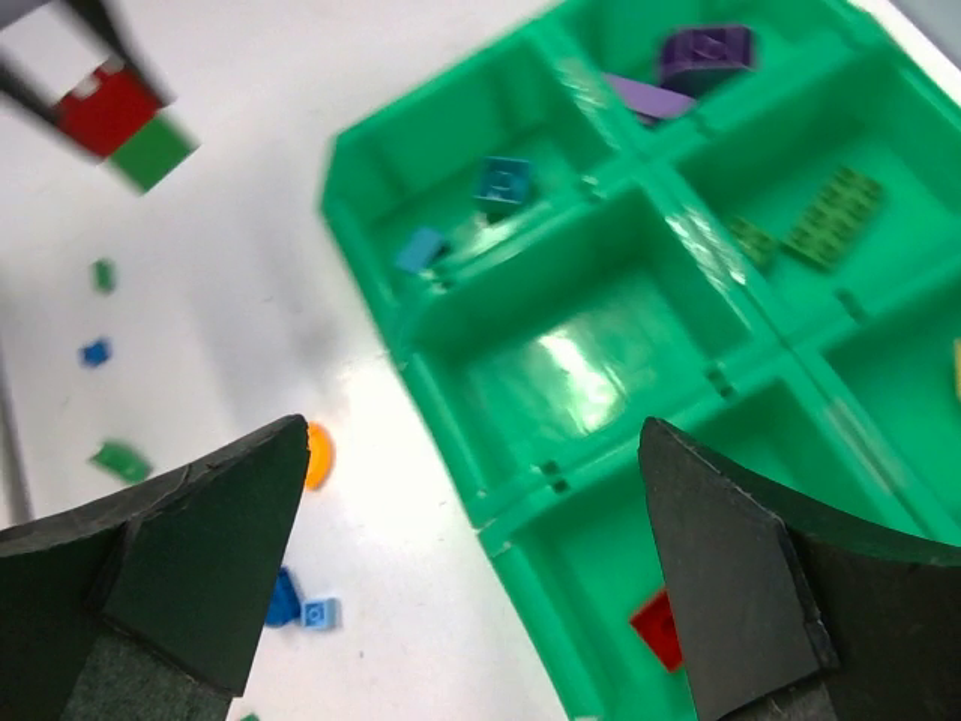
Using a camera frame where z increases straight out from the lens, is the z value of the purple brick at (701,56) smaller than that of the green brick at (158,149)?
No
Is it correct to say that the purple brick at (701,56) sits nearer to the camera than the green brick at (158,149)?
No
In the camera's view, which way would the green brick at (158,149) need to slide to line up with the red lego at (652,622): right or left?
Right
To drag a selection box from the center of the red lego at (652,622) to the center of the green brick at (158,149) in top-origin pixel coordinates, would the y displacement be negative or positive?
Negative
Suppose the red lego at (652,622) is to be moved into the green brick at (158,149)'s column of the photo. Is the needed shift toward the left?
Yes
